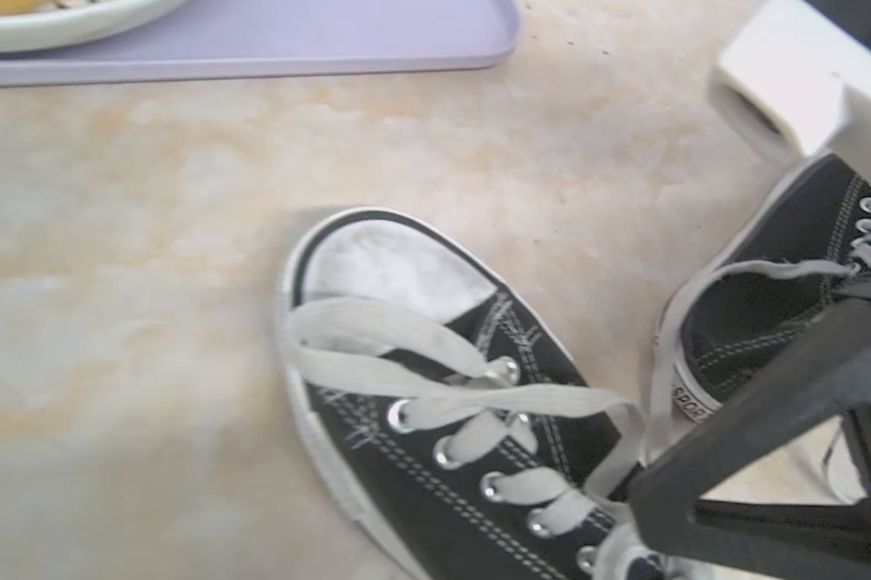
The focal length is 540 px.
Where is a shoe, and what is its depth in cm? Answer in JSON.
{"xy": [471, 451], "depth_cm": 15.5}
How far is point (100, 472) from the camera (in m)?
0.155
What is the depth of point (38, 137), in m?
0.190
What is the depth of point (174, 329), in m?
0.178
